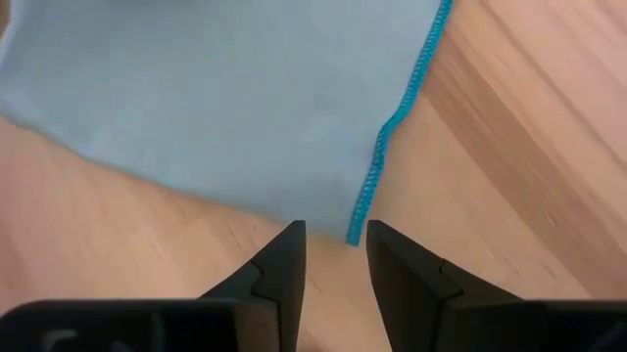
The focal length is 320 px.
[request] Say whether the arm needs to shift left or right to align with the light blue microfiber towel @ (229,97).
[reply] left
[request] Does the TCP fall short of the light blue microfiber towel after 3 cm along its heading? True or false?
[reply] True.
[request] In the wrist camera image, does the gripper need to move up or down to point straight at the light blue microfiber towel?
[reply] up
